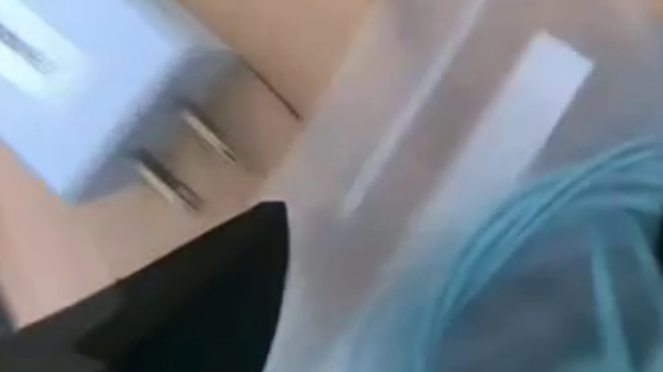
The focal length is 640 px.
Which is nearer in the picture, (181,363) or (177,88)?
(181,363)

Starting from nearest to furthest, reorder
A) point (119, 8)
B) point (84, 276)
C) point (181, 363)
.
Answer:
point (181, 363) < point (119, 8) < point (84, 276)

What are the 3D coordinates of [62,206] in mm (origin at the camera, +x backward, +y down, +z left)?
(-142, 4, 55)

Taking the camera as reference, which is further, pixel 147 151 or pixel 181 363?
pixel 147 151

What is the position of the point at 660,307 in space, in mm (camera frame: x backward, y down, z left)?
(-113, 23, -61)

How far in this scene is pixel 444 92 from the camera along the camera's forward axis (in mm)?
119

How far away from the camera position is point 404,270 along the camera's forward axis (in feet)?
0.418

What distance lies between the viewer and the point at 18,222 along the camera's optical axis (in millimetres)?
145

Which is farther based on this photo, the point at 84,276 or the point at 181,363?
the point at 84,276

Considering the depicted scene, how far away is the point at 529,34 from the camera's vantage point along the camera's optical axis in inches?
4.48

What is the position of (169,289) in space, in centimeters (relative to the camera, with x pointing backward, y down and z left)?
(-7.6, 1.1, 1.8)

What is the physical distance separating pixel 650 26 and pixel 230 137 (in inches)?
3.27

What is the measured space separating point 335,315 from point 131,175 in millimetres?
48

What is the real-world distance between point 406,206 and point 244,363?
50 millimetres

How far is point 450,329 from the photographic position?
12.5cm

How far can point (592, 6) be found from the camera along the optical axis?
0.110m

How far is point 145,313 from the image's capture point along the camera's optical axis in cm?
7.0

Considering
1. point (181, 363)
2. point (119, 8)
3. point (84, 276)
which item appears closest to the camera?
point (181, 363)

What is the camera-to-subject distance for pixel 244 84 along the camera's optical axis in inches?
5.04

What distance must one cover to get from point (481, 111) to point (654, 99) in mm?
32

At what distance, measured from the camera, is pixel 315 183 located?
128 millimetres

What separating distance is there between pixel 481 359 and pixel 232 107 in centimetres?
6.9

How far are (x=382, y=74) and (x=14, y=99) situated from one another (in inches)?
2.48
